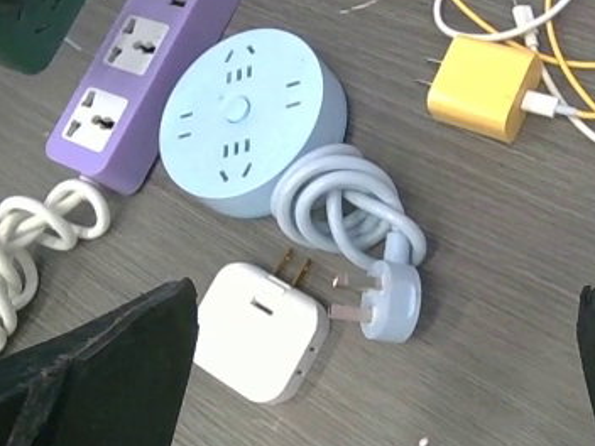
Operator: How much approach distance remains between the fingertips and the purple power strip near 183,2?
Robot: Approx. 25.8 centimeters
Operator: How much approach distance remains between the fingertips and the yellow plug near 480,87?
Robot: Approx. 16.6 centimeters
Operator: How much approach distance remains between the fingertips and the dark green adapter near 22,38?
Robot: Approx. 17.8 centimeters
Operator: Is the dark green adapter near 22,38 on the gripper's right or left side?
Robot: Left
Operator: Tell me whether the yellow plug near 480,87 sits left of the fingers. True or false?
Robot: False
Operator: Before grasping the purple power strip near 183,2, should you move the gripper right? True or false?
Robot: False
